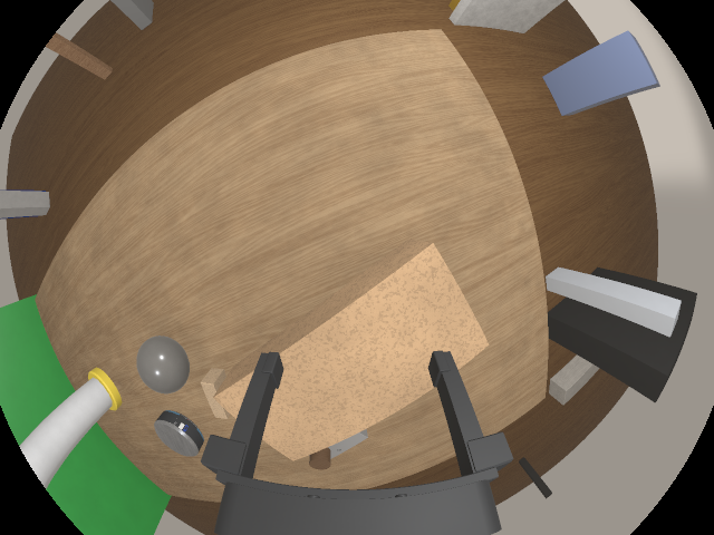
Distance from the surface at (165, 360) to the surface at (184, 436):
16.2 centimeters
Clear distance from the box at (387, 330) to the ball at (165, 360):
5.1 centimeters
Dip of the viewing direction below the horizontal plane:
79°
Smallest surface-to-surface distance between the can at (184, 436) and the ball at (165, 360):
8.9 centimeters
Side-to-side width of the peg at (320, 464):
2.8 centimeters
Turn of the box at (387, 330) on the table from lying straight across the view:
36°
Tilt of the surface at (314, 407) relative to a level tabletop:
0°
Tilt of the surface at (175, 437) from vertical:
89°
